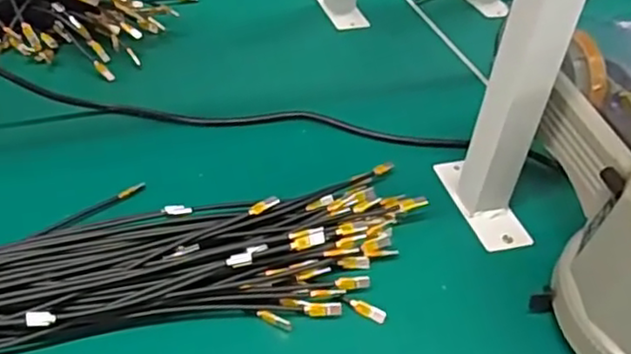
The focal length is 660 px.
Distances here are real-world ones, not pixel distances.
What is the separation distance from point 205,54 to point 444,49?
0.858ft

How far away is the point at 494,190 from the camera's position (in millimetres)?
518

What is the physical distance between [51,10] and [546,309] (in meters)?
0.55

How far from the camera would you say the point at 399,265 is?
0.49 metres

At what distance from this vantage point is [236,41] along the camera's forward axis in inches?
28.89

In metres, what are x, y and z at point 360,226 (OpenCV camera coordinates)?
(0.032, 0.035, 0.482)

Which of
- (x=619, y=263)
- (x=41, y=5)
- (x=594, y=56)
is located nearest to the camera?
(x=619, y=263)

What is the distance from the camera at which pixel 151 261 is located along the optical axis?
1.434 feet

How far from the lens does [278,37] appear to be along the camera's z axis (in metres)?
0.75

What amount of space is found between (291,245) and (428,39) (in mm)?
384

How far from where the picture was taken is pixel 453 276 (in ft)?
1.58

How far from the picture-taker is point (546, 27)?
423mm

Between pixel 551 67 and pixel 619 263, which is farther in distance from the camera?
pixel 551 67

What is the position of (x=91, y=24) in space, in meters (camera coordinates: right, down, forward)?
(-0.236, -0.160, 0.679)

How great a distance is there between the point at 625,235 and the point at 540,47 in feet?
0.42

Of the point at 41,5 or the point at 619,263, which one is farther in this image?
the point at 41,5

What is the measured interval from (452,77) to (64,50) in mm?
416

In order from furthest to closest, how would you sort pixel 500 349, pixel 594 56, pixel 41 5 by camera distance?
pixel 41 5 > pixel 594 56 > pixel 500 349

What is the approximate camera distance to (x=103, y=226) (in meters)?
0.47

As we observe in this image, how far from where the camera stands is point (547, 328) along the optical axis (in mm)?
451

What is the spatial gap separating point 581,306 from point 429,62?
0.37 meters

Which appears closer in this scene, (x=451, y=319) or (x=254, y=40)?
(x=451, y=319)

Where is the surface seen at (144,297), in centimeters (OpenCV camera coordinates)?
(-11.0, 7.7, 41.9)
